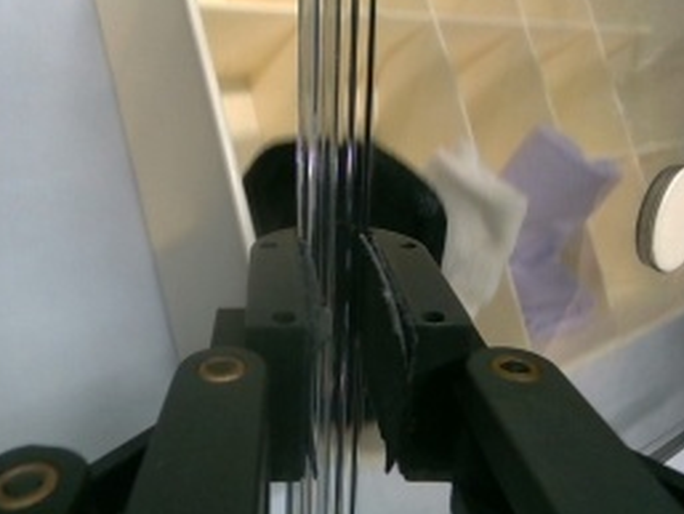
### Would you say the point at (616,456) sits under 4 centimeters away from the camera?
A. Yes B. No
B.

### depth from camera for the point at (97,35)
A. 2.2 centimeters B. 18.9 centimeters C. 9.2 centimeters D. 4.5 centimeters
B.

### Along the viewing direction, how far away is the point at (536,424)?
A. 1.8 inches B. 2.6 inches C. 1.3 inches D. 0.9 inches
B.

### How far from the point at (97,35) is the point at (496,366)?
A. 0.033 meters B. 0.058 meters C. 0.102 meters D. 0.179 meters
D.

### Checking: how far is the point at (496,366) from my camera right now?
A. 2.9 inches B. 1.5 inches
A.

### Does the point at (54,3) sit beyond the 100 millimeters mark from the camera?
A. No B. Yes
B.

